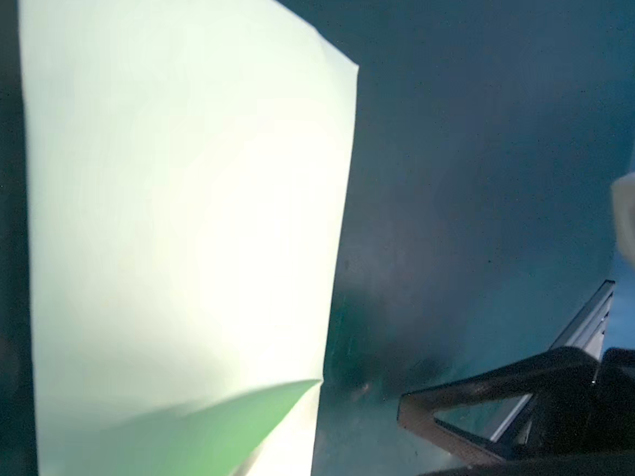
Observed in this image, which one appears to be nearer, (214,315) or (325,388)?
(214,315)

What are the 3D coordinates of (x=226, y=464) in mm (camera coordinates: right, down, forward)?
(-31, 72, 114)

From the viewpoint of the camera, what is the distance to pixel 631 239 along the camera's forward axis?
0.463 feet

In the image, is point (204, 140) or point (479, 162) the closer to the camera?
point (204, 140)

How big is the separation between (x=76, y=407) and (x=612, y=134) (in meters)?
0.48

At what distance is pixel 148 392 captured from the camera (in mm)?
91

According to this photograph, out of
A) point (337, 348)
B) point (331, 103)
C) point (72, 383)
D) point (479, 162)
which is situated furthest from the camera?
point (479, 162)

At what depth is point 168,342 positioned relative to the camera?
0.09m

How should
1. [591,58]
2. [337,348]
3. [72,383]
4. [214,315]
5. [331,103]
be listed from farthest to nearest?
[591,58], [337,348], [331,103], [214,315], [72,383]

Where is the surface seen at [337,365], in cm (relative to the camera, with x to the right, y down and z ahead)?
(0.8, 5.0, 15.0)

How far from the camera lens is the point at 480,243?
232 millimetres

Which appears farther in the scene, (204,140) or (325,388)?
(325,388)

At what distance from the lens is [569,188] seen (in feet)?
1.12

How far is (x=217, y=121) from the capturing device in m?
0.10

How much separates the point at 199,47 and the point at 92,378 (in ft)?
0.26

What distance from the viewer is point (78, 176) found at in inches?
2.95

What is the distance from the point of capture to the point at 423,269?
188 mm

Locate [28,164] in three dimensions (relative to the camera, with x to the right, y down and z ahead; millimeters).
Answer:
(-58, -14, 68)

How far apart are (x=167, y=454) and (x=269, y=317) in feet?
0.16

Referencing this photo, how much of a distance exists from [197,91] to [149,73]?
0.01 m

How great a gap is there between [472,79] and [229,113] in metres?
0.14

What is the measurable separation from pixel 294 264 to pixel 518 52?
180mm

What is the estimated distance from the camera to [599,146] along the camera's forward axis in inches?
14.99
